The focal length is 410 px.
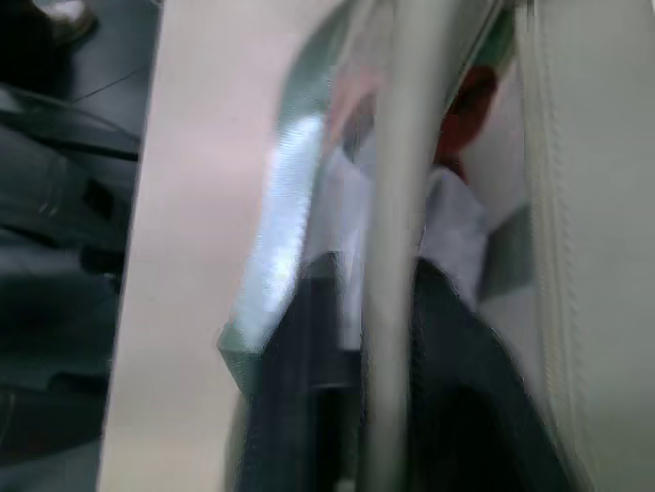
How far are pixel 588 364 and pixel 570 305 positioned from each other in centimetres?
1.2

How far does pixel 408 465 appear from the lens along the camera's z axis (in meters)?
0.060

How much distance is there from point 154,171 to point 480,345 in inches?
9.02

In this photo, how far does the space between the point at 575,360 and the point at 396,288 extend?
4.9cm

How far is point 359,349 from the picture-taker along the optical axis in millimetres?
63

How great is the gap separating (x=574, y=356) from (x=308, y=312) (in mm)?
61

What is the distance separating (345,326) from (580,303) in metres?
0.056

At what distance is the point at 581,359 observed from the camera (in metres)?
0.085

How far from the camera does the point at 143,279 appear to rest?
22.3 cm

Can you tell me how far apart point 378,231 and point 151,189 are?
207 millimetres

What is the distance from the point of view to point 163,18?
278 millimetres

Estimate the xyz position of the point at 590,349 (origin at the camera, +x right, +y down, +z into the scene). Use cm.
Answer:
(5.6, 2.2, 8.5)

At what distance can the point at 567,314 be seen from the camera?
8.7 centimetres

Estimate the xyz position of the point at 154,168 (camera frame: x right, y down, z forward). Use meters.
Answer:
(-0.102, -0.047, 0.243)

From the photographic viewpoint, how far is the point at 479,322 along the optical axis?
2.57 inches

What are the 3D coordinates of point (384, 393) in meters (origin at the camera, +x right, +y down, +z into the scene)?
(0.010, 0.023, 0.063)

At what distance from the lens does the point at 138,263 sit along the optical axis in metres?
0.225

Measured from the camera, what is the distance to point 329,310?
0.064m
